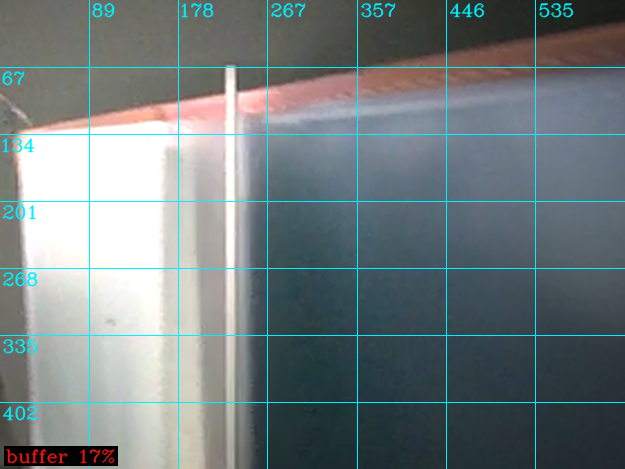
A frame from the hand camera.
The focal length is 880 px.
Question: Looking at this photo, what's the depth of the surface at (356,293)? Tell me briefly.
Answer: It's about 9.5 cm away.

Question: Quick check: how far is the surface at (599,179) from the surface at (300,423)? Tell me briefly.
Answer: Somewhere around 4.5 cm.

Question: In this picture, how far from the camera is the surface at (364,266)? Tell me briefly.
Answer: Looks like 9.4 cm.

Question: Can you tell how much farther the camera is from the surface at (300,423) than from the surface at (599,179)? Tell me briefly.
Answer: Roughly 2.5 cm farther from the camera.

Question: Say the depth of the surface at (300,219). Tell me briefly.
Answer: 10.1 cm from the camera.

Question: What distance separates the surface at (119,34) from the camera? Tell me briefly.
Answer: It's roughly 15.9 cm from the lens.

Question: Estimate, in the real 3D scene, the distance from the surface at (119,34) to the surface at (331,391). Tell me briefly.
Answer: ~9.0 cm

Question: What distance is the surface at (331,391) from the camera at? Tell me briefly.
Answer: Its depth is about 9.9 cm.

